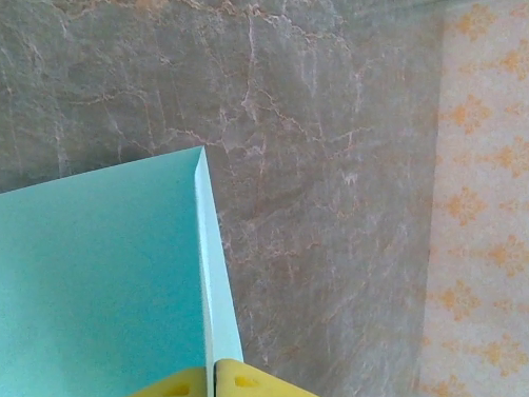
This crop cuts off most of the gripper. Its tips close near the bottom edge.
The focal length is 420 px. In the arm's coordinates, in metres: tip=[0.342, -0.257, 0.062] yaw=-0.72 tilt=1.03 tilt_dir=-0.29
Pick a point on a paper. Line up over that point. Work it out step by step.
Paper: at (40, 314)
Where the gripper would land: (97, 347)
Error right in the image ≈ -0.015 m
Error up in the image ≈ 0.012 m
Image right, in the arm's axes = (cos(yaw), sin(yaw)) = (cos(-0.72), sin(-0.72)) = (0.752, -0.659)
Image up, in the arm's axes = (-sin(yaw), cos(yaw)) = (0.659, 0.752)
Move = error right * image right + error up * image up = -0.015 * (0.752, -0.659) + 0.012 * (0.659, 0.752) = (-0.003, 0.019) m
Target = tip + move = (0.342, -0.257) + (-0.003, 0.019) = (0.339, -0.238) m
Length of the move = sqrt((-0.003)^2 + 0.019^2) = 0.019 m
Lined up before the move (within 0.02 m)? 0.019 < 0.02, so yes
